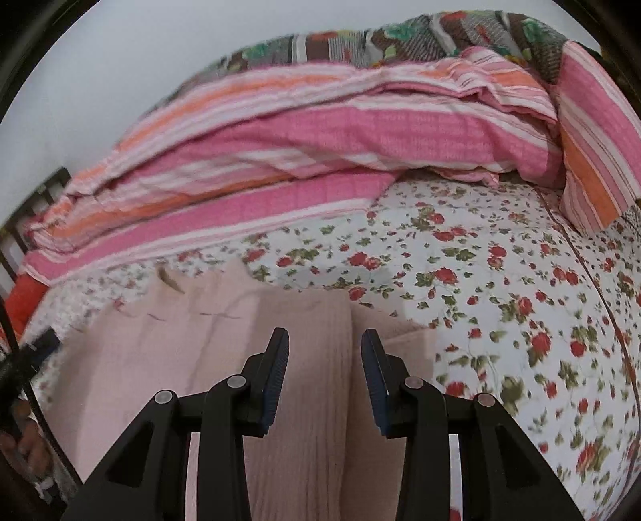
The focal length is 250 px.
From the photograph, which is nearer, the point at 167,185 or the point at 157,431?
the point at 157,431

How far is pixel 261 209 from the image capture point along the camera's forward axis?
33.4 cm

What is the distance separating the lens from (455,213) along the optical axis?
0.884ft

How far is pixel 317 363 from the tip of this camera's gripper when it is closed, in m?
0.044

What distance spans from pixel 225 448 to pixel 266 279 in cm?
20.7

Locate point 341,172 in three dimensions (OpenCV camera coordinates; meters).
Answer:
(0.024, -0.146, 0.337)

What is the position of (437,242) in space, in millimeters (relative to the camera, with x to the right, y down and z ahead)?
(116, -32, 237)

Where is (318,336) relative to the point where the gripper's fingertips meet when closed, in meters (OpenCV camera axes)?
(-0.007, 0.011, 0.053)

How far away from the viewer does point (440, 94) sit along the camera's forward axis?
0.789 feet

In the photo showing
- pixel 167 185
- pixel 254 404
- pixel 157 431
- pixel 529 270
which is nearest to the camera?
pixel 157 431

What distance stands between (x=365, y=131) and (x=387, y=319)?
0.763 ft

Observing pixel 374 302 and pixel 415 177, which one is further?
pixel 415 177

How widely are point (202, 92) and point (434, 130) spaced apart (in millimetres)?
378

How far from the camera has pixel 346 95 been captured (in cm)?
26.8

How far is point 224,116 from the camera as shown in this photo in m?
0.278

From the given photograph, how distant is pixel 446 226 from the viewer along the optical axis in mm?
255

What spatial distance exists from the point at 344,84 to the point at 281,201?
0.626ft

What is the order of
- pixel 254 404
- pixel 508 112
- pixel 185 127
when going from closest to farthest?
1. pixel 254 404
2. pixel 508 112
3. pixel 185 127

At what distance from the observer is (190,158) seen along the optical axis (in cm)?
31.3

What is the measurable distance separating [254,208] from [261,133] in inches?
4.28

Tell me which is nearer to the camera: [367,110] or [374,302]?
[374,302]

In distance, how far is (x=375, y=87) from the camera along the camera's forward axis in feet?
0.877

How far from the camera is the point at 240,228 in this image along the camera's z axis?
32.4 centimetres

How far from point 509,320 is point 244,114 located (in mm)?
383

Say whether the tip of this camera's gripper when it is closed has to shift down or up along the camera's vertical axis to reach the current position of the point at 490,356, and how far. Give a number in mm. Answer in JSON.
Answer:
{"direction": "down", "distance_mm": 21}

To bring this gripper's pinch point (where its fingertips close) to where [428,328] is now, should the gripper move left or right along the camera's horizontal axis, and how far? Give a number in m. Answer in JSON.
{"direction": "right", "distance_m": 0.076}

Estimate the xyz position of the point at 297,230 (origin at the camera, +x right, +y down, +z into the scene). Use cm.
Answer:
(-3.4, -5.2, 29.8)
